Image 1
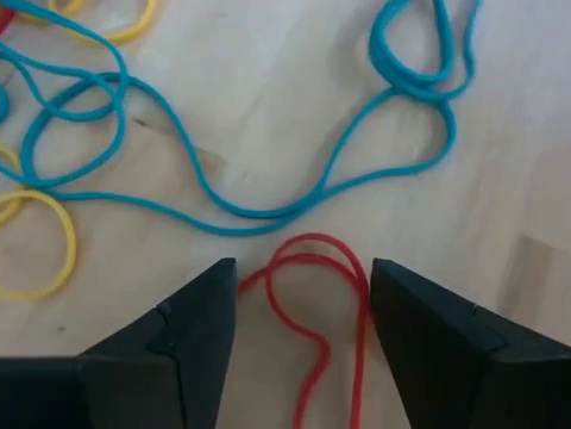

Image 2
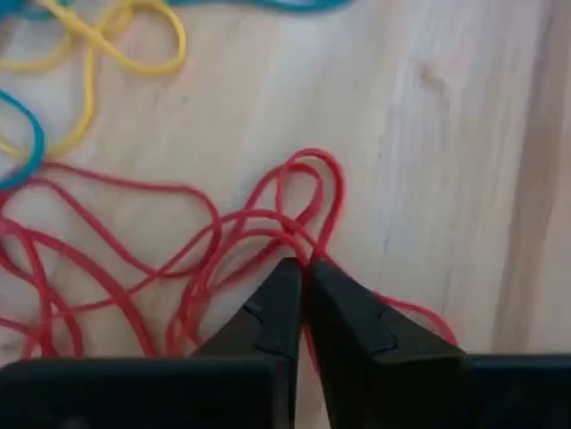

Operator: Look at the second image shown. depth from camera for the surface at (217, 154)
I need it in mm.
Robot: 126
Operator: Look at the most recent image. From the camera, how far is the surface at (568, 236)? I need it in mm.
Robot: 121
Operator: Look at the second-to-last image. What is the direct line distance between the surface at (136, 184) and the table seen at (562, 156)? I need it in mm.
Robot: 133
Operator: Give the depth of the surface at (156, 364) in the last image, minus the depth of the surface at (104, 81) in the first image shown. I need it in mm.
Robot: -80
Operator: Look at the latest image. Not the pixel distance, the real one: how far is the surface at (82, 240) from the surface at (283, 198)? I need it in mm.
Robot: 64
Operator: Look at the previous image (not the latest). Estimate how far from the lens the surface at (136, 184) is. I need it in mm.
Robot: 115
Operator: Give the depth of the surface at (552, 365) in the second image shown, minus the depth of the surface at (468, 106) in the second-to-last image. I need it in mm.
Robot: -90
